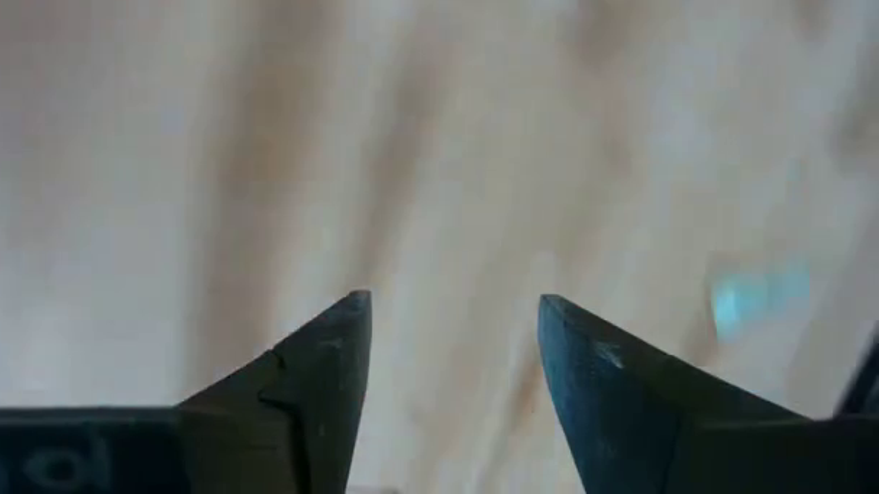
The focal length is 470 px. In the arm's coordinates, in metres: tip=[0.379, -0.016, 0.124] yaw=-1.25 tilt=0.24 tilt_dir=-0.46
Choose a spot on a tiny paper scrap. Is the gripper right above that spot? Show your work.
Tiny paper scrap: pixel (752, 296)
Spot straight below the gripper: (397, 233)
Error right in the picture: about 0.209 m
Error up in the picture: about -0.045 m
Picture right, in the arm's axes = (cos(yaw), sin(yaw)) = (cos(-1.25), sin(-1.25)) = (0.315, -0.949)
Picture up, in the arm's axes = (-sin(yaw), cos(yaw)) = (0.949, 0.315)
Move = error right * picture right + error up * picture up = 0.209 * (0.315, -0.949) + (-0.045) * (0.949, 0.315) = (0.023, -0.213) m
New position = tip + move = (0.379, -0.016) + (0.023, -0.213) = (0.402, -0.229) m
Length of the move = sqrt(0.023^2 + (-0.213)^2) = 0.214 m
Lined up (within 0.02 m)? 0.214 >= 0.02, so no
